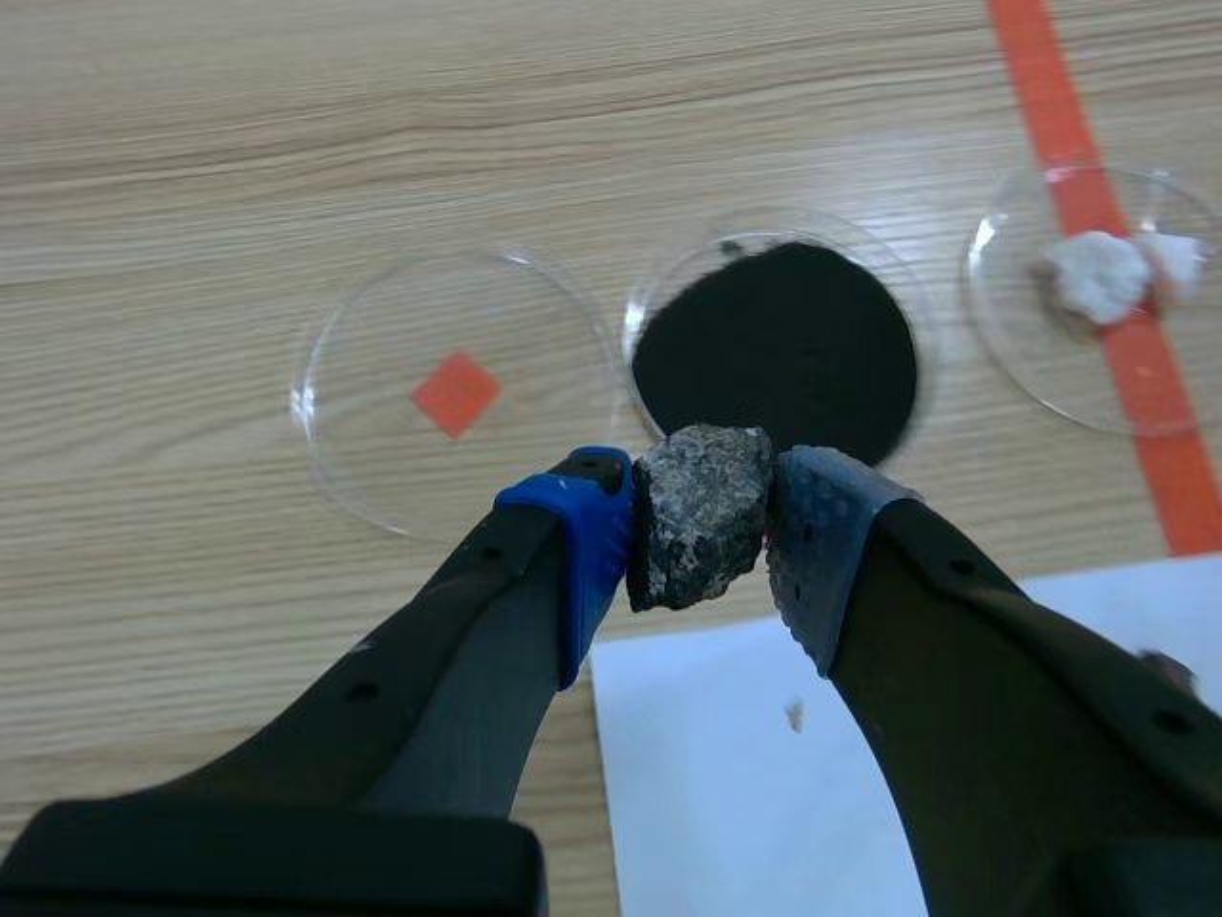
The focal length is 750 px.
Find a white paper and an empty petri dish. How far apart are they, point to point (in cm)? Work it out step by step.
White paper: at (764, 767), depth ≈ 18.8 cm
Empty petri dish: at (461, 392), depth ≈ 21.5 cm
Difference across the image ≈ 12.7 cm
Depth difference = 21.5 - 18.8 = 2.7 cm
Total distance = √(difference across the image² + depth difference²) = √(12.7² + 2.7²) = 13.0 cm
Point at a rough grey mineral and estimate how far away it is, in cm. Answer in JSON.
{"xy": [705, 493], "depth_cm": 13.1}
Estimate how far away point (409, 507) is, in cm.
20.7
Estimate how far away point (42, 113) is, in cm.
24.6
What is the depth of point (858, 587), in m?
0.113
